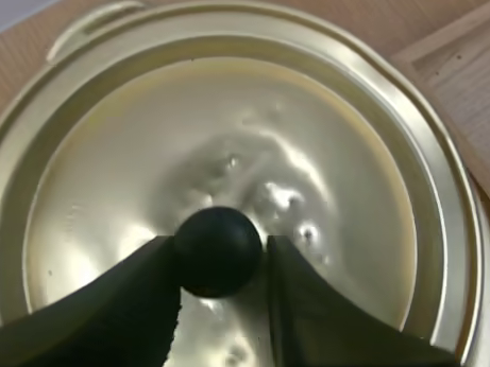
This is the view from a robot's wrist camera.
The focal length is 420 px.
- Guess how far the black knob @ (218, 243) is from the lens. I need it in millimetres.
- It's about 115 millimetres away.
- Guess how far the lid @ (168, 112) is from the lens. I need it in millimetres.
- It's about 142 millimetres away.
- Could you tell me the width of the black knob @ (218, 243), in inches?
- Close to 1.0 inches.
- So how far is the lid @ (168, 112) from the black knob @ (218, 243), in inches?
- approx 2.0 inches
